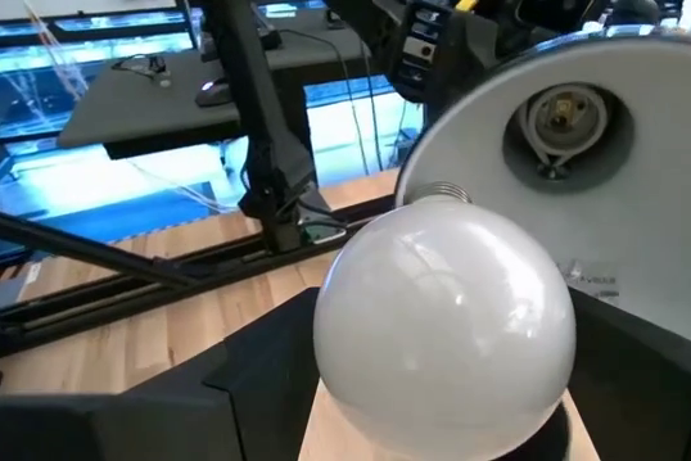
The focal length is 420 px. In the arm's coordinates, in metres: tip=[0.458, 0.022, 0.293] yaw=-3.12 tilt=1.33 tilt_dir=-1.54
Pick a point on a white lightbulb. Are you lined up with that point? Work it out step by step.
White lightbulb: pixel (446, 326)
Spot straight below the gripper: (441, 304)
Gap right in the picture: about -0.001 m
Gap up in the picture: about -0.026 m
Picture right, in the arm's axes = (cos(yaw), sin(yaw)) = (cos(-3.12), sin(-3.12)) = (-1.000, -0.022)
Picture up, in the arm's axes = (-sin(yaw), cos(yaw)) = (0.022, -1.000)
Move = gap right * picture right + gap up * picture up = -0.001 * (-1.000, -0.022) + (-0.026) * (0.022, -1.000) = (0.000, 0.026) m
Goal = tip + move = (0.458, 0.022) + (0.000, 0.026) = (0.458, 0.048) m
Distance to move = sqrt(0.000^2 + 0.026^2) = 0.026 m
Lined up (within 0.02 m)? 0.026 >= 0.02, so no
